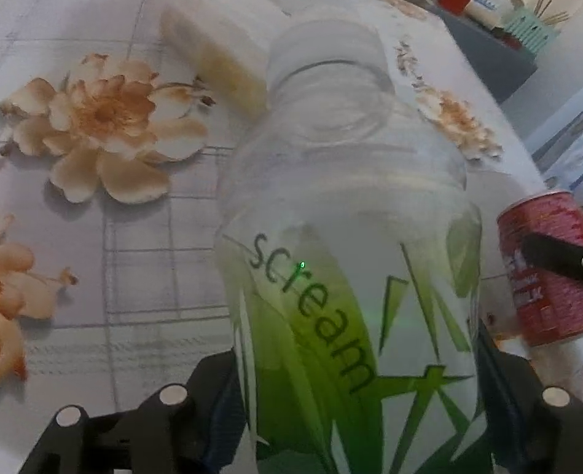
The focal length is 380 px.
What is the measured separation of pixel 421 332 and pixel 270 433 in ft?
0.130

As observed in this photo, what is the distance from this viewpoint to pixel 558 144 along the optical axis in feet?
3.892

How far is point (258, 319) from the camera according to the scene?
3.28 inches

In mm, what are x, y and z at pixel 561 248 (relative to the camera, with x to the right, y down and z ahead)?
(145, 7, 167)

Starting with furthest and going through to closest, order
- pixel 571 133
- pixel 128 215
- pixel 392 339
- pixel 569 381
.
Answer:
pixel 571 133
pixel 569 381
pixel 128 215
pixel 392 339

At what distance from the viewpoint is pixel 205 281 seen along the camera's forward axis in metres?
0.178

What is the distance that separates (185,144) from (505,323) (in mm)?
246

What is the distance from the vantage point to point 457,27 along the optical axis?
88.3cm

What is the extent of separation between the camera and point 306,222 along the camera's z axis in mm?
83

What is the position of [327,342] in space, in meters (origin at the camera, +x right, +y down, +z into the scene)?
(0.007, 0.021, 0.075)

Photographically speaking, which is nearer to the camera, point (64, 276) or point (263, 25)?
point (64, 276)

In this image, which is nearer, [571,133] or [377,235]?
[377,235]

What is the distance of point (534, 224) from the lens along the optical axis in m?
0.187

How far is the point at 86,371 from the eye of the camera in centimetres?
13.6

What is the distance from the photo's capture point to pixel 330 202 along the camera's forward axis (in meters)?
0.083

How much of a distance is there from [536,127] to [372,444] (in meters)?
1.520

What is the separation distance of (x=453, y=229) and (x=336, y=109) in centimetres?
4.7

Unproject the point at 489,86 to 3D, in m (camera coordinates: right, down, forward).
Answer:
(0.673, -0.531, 1.109)

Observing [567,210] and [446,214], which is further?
[567,210]

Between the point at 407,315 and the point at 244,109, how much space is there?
200 millimetres

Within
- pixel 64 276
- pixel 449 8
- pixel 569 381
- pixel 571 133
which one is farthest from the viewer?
pixel 571 133

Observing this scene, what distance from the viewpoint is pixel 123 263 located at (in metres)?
0.166

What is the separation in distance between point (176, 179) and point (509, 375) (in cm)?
18.0
